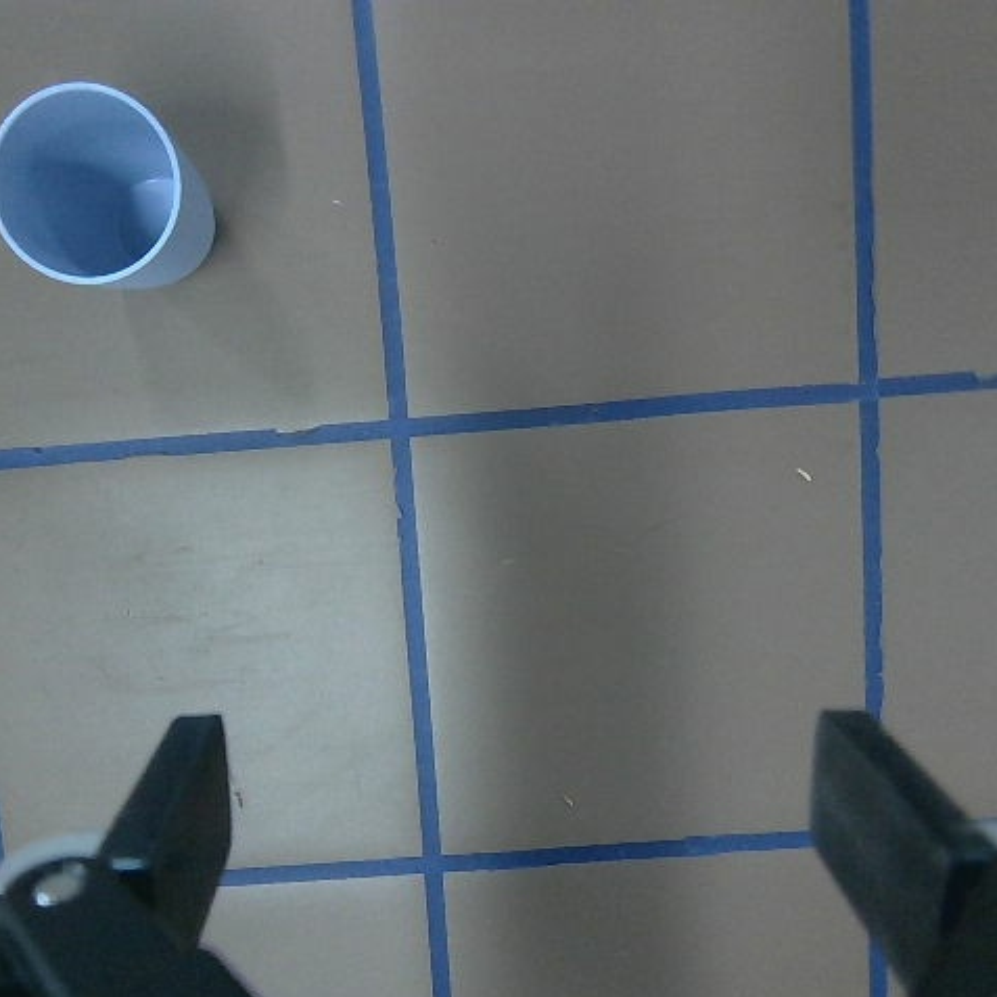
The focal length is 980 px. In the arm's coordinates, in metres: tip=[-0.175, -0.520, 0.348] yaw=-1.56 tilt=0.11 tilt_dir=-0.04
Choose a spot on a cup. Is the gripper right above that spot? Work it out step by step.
Cup: at (99, 199)
Going straight down, the gripper lands at: (482, 505)
Gap right in the image ≈ -0.185 m
Gap up in the image ≈ 0.156 m
Image right, in the arm's axes = (cos(yaw), sin(yaw)) = (cos(-1.56), sin(-1.56)) = (0.011, -1.000)
Image up, in the arm's axes = (-sin(yaw), cos(yaw)) = (1.000, 0.011)
Move = gap right · image right + gap up · image up = -0.185 · (0.011, -1.000) + 0.156 · (1.000, 0.011) = (0.154, 0.187) m
New position = tip + move = (-0.175, -0.520) + (0.154, 0.187) = (-0.021, -0.333) m
Distance to move = √(0.154² + 0.187²) = 0.242 m
Lined up (within 0.02 m)? 0.242 ≥ 0.02, so no
